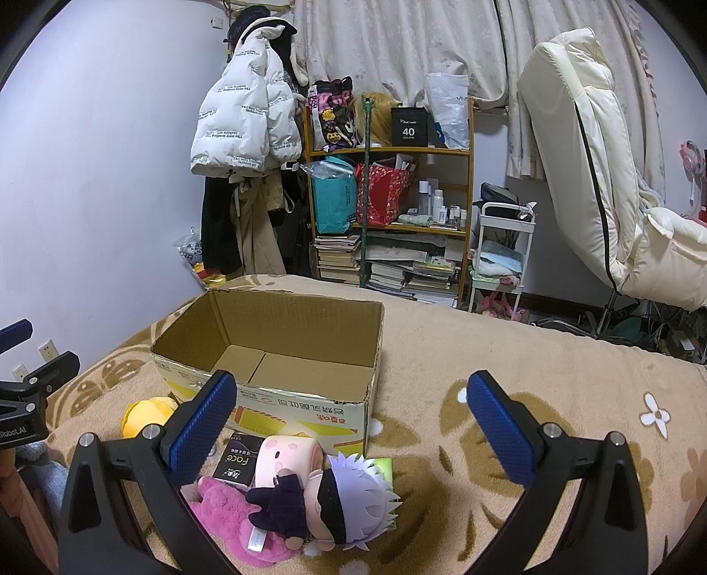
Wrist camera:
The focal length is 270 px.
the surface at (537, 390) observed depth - 30 cm.
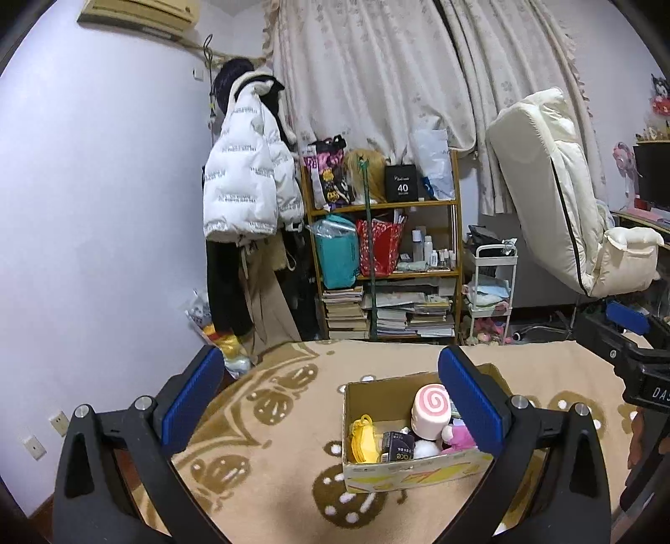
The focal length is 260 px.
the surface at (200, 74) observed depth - 108 cm.
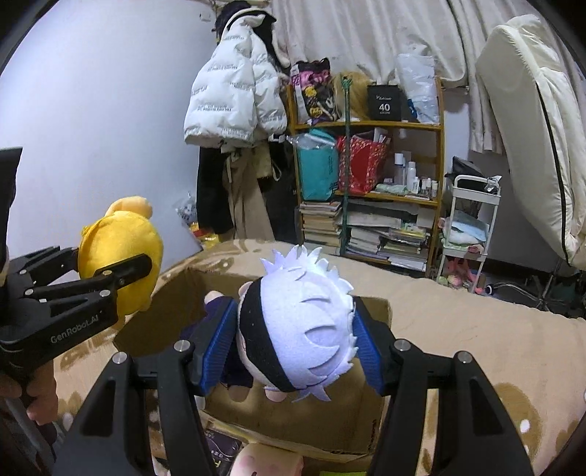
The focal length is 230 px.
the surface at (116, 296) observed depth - 11 cm.
